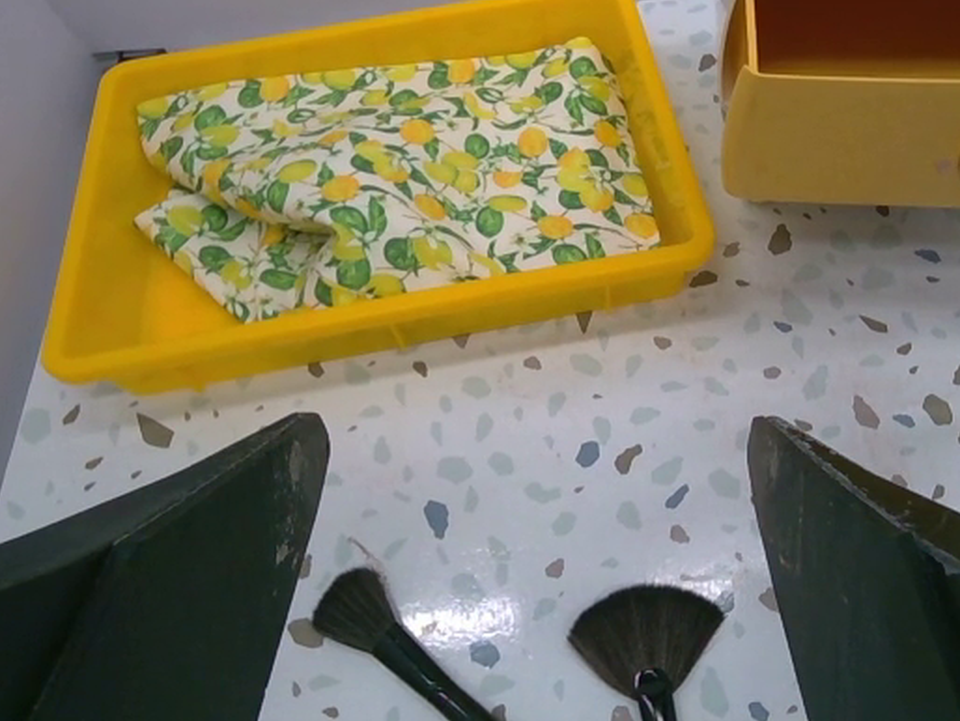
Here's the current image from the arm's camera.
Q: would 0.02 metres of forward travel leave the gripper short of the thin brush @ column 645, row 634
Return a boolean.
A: True
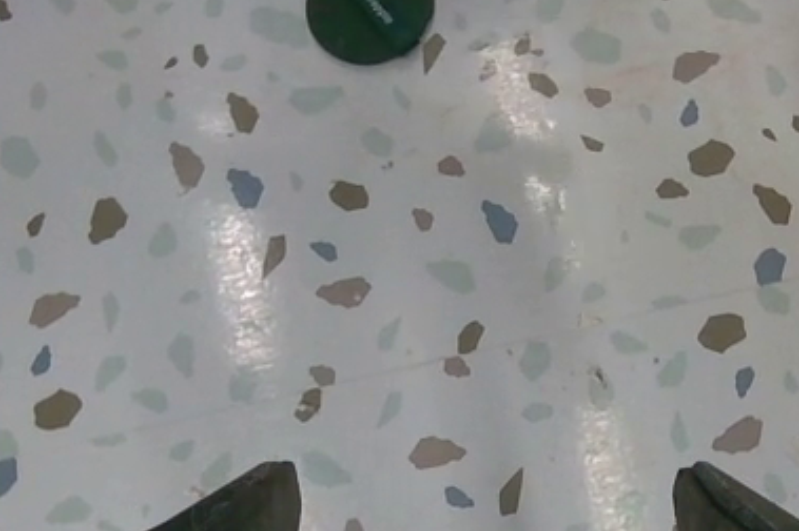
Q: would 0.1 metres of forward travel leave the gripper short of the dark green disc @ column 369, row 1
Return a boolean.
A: True
